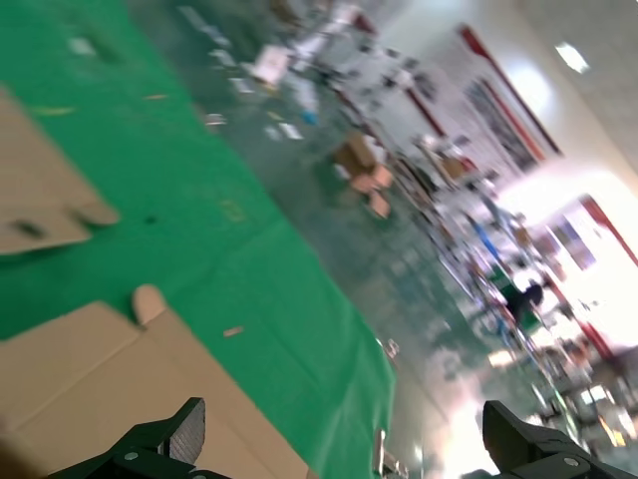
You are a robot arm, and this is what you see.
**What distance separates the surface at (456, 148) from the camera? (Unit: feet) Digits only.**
19.8

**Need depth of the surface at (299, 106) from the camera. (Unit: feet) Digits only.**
15.5

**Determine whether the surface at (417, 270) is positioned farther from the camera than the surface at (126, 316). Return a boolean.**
True

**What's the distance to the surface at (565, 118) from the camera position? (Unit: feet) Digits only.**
18.3

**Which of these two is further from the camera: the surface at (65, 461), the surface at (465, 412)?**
surface at (465, 412)

